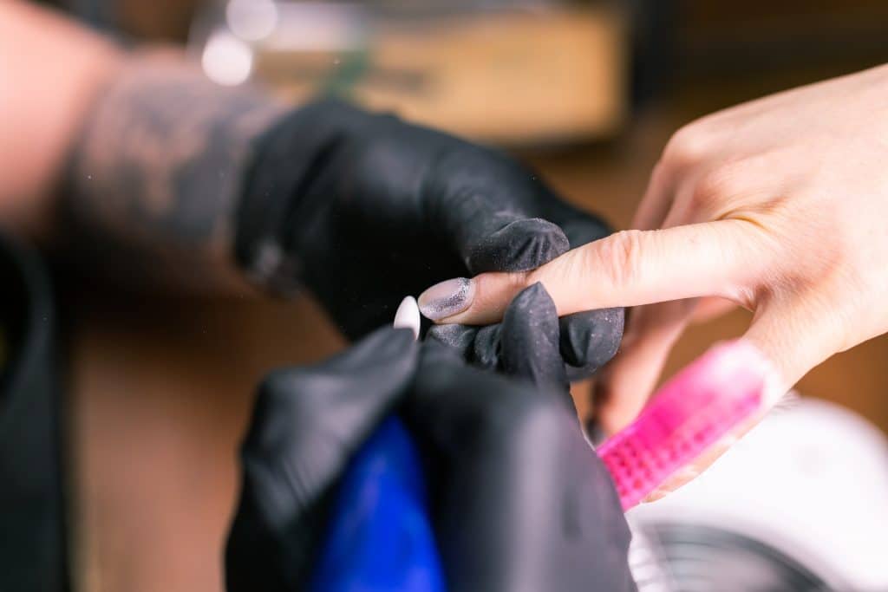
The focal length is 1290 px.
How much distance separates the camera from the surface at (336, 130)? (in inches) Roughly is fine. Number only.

20

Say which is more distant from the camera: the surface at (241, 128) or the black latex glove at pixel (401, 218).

surface at (241, 128)

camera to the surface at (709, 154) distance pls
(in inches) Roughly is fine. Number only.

16

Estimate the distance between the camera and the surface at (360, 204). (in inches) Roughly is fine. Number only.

18

